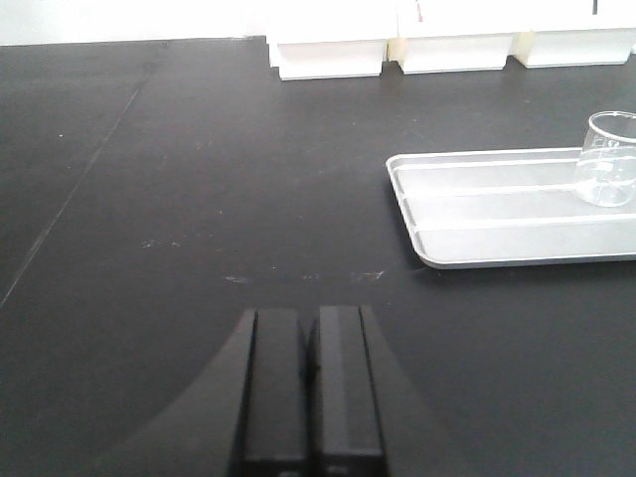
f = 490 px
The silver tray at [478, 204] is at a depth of 390mm.
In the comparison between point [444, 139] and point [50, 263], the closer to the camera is point [50, 263].
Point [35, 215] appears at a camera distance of 401mm.
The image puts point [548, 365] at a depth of 270mm.
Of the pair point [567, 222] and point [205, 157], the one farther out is point [205, 157].
